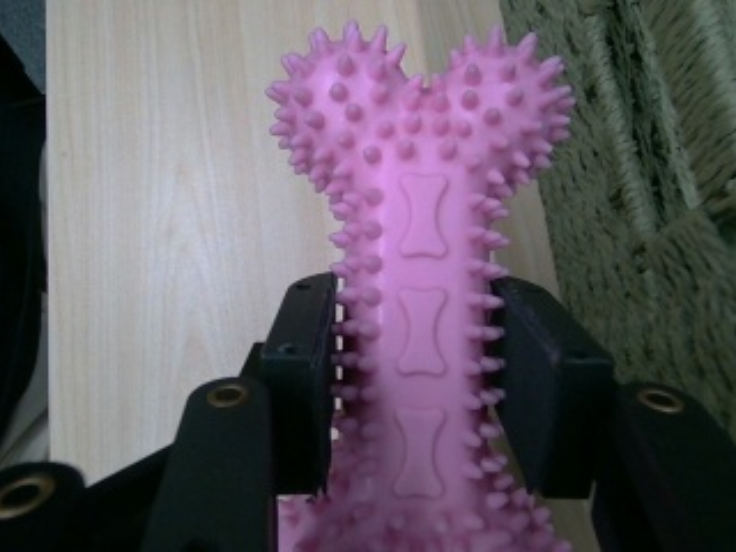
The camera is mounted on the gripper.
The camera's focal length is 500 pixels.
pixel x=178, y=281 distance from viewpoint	23.5 cm
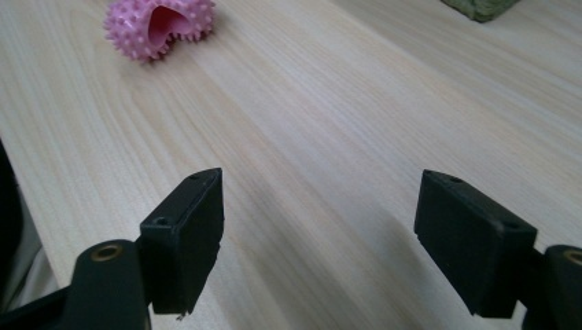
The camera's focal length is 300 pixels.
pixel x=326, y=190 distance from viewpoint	12.7 cm
